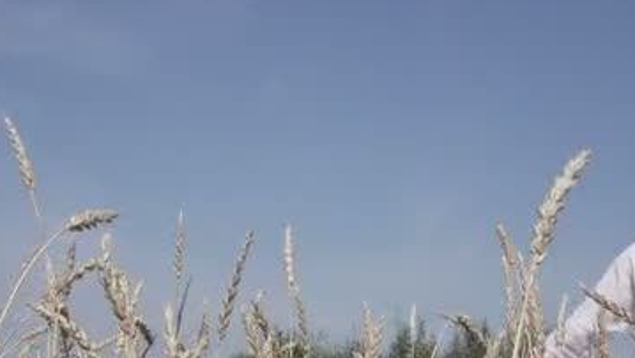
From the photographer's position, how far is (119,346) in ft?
9.03

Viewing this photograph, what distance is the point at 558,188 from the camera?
57.8 inches

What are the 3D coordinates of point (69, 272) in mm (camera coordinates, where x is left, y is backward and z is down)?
(543, -2446, 204)

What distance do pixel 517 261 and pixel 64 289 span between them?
0.99 m

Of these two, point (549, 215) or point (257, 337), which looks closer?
point (549, 215)

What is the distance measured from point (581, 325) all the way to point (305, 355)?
2501mm

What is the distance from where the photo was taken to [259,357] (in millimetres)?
2231

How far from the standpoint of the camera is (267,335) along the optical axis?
2.43 metres

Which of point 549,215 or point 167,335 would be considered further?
point 167,335

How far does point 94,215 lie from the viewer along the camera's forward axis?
227 cm

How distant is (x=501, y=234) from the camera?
7.09ft

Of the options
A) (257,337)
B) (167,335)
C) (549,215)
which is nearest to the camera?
(549,215)

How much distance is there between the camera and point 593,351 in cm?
320

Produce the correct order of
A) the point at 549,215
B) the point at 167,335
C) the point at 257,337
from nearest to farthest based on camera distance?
the point at 549,215
the point at 167,335
the point at 257,337

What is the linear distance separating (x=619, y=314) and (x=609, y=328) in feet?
3.91

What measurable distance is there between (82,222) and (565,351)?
3599 millimetres

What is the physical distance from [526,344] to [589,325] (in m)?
2.35

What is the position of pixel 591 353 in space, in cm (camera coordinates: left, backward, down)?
(-80, -327, 51)

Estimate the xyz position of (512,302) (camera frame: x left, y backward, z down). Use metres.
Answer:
(-0.37, -2.14, 0.23)

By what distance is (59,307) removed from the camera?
2221mm

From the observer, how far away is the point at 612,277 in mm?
6022

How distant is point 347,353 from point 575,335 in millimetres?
9690
